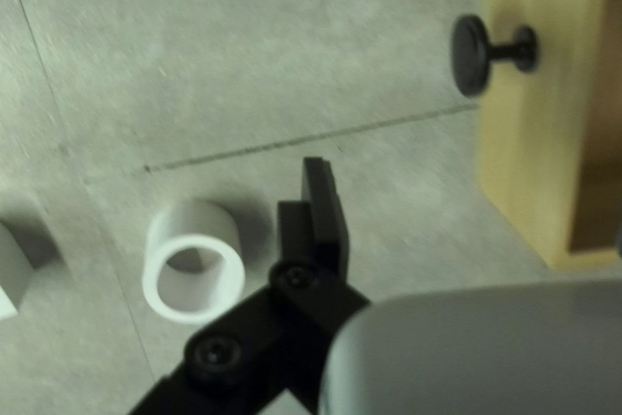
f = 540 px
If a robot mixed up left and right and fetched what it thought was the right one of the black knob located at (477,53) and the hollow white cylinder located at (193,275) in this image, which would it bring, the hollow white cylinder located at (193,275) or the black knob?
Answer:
The hollow white cylinder.
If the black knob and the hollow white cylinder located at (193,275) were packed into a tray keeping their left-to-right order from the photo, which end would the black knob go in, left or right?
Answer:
Right.
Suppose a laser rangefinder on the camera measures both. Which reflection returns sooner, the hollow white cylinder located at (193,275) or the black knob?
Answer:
The black knob.
